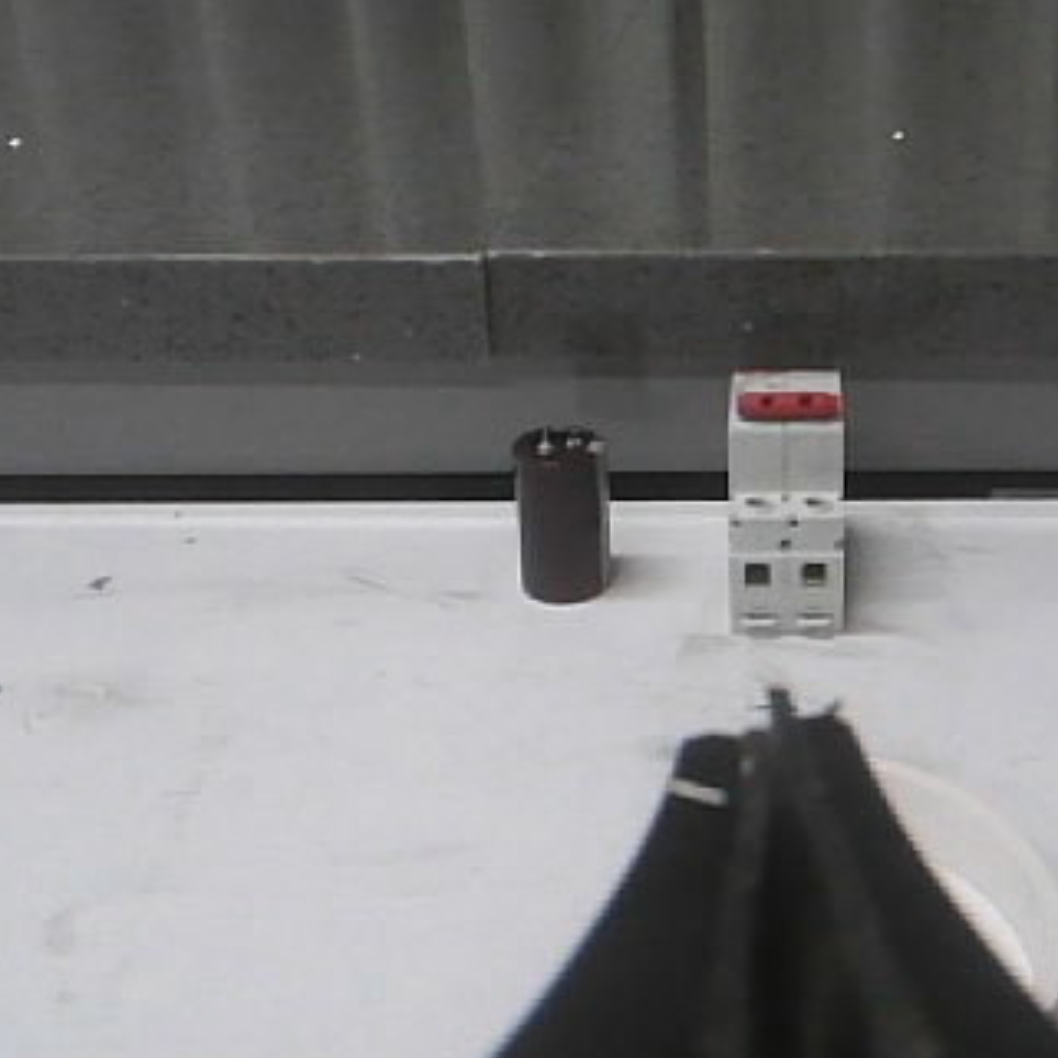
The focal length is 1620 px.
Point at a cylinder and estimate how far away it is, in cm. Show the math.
Location: (561, 512)
Edges: (557, 425), (570, 603)
Size in pixels = √((570 − 557)² + (603 − 425)²) = 178 px
True size ≈ 5.8 cm
Distance from the camera = focal length × true size / size in pixels = 1620 × 5.8 / 178 = 52.8 cm
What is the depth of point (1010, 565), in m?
0.546
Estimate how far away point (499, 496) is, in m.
0.613
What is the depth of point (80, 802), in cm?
44.0
